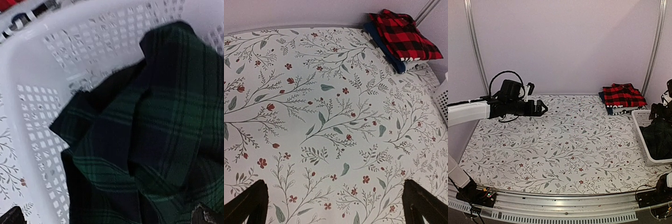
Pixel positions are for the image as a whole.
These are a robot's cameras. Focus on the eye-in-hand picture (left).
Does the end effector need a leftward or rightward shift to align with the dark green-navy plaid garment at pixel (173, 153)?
right
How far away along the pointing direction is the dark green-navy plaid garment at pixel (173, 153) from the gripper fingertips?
0.064 m
